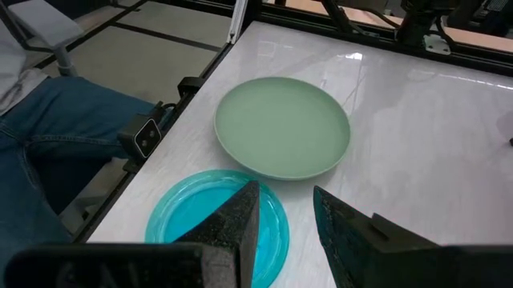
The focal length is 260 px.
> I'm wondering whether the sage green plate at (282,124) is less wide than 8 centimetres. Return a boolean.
False
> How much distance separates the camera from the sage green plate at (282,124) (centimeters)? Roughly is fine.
40 centimetres.
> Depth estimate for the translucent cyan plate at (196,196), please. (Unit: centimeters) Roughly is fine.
32 centimetres.
